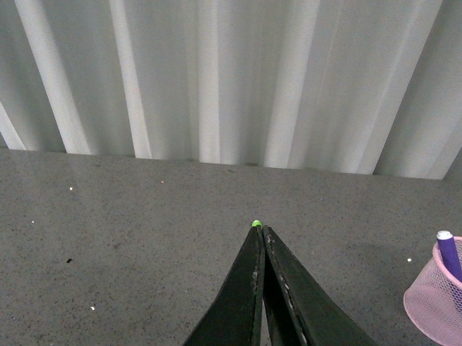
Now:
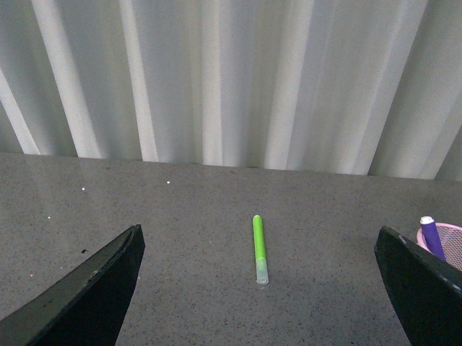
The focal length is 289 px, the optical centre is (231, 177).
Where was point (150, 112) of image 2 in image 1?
[142, 107]
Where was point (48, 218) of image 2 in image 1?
[32, 222]
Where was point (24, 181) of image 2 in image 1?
[7, 180]
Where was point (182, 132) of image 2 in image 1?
[178, 127]
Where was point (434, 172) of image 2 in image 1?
[443, 172]
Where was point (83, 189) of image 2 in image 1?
[71, 189]
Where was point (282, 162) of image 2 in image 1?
[283, 160]
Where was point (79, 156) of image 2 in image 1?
[68, 151]
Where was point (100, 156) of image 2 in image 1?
[90, 151]
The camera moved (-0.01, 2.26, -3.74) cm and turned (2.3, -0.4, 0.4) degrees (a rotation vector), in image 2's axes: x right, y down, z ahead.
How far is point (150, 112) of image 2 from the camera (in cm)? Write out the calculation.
Match in image 1: (142, 107)
Lens distortion: small
With the camera's turn undone = (142, 107) rotated by (-2.3, 0.4, -0.4) degrees = (145, 120)
Parallax in y = 120 - 112 = 8 px, too small to triangulate
Estimated depth ≈ 60.0 cm
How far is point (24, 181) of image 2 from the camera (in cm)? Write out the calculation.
Match in image 1: (7, 180)
Lens distortion: small
With the camera's turn undone = (7, 180) rotated by (-2.3, 0.4, -0.4) degrees = (10, 193)
Parallax in x = 10 - 24 = -14 px
Pixels from centre = 10 - 231 = -221 px
Depth = (focal length × move right - pixels from centre × move ahead) / parallax = (289 × (-0.01) - (-221) × (-3.74)) / (-14) = (-2.89 - 826.54) / (-14) = -829.43 / (-14) = 59.2 cm
